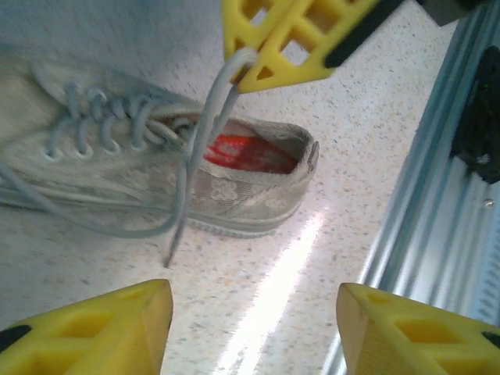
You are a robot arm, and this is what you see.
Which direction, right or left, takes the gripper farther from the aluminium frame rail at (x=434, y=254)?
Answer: left
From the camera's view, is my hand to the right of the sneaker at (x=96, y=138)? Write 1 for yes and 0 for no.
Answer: 1
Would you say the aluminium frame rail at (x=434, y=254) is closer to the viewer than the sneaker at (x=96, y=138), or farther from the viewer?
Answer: farther
